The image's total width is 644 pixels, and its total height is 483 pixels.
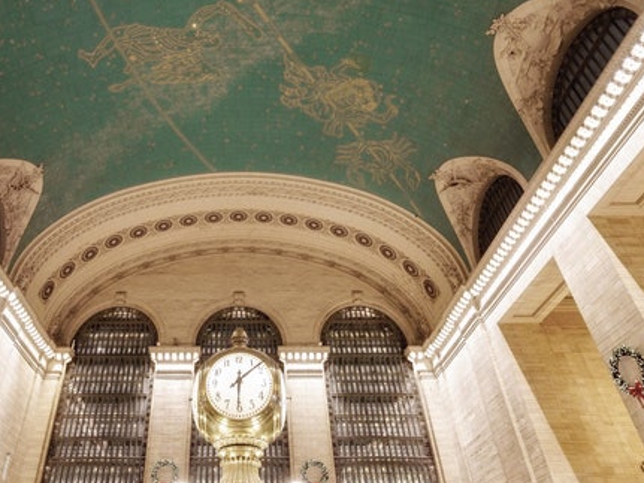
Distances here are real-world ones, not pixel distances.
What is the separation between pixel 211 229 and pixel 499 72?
1029 cm

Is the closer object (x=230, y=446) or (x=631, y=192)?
(x=230, y=446)

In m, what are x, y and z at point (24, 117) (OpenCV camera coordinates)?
(-6.81, -2.84, 11.81)

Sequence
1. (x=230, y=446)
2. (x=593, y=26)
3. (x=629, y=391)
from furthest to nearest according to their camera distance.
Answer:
(x=593, y=26)
(x=629, y=391)
(x=230, y=446)

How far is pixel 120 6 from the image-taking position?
1104 centimetres

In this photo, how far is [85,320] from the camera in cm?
1733

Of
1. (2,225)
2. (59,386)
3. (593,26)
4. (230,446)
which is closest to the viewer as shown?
(230,446)

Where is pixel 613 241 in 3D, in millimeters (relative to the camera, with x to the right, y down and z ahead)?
(4836, -32, 10449)

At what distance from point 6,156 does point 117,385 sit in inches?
300

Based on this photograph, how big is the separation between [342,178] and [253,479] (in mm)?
13308

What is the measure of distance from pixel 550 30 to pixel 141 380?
1374 cm

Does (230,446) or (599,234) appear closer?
(230,446)

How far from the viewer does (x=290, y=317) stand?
1809cm

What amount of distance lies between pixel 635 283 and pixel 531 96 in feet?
14.1

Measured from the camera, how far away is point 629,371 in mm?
9440

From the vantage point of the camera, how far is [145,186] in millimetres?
16125

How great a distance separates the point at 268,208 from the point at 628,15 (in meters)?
10.7

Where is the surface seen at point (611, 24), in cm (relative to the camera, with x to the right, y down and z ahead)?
(506, -390, 1078)

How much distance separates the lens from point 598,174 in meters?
10.5

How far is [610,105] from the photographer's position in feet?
32.0

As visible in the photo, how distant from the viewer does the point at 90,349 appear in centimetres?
1689

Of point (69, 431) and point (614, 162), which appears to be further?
point (69, 431)

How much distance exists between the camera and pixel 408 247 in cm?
1741
